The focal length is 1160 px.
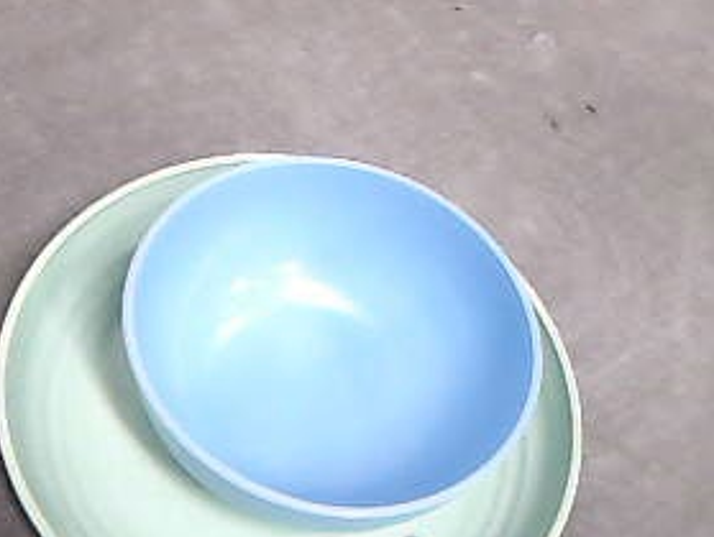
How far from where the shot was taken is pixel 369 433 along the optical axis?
0.41 metres

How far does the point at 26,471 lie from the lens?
361 mm

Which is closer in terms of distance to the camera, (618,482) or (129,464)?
(129,464)

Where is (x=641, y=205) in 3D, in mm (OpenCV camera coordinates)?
(126, -28, 513)

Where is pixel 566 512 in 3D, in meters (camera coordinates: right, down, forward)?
(0.072, 0.084, 0.393)

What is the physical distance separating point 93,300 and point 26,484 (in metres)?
0.09

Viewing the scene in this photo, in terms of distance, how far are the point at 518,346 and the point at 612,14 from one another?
257 mm

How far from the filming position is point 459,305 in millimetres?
417

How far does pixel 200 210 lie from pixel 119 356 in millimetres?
62

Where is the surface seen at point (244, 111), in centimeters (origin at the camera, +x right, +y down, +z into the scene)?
(-4.8, -6.7, 49.6)

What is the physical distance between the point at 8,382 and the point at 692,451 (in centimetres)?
25.3

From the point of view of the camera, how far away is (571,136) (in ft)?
1.73

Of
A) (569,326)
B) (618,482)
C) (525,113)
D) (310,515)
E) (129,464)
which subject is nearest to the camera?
(310,515)

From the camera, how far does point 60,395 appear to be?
0.40 meters

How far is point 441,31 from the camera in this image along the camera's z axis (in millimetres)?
551

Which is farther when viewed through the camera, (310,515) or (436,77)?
(436,77)

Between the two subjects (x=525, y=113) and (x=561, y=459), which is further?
(x=525, y=113)

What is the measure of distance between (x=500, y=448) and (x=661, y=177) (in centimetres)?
20.5

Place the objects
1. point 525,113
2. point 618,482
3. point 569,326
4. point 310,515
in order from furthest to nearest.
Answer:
point 525,113 → point 569,326 → point 618,482 → point 310,515

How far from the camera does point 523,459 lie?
1.337 feet

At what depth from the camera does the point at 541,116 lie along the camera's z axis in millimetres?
532

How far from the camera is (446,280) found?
42.1 cm

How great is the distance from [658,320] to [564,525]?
0.349 ft
